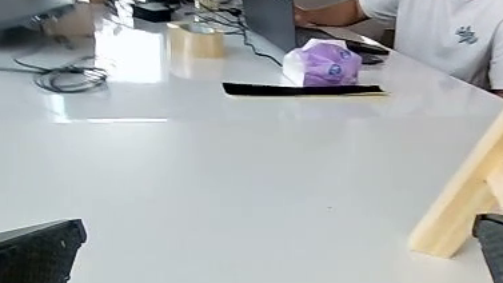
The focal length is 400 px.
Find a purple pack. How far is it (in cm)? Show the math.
Pixel: (322, 64)
Edge pixels: (282, 62), (360, 62)
Span in the image = 360 - 282 = 78 px
True span ≈ 14.5 cm
Distance from the camera = focal length × true span / span in the image = 400 × 14.5 / 78 = 74.4 cm
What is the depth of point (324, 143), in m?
0.54
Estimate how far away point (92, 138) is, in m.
0.47
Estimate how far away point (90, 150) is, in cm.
44.4
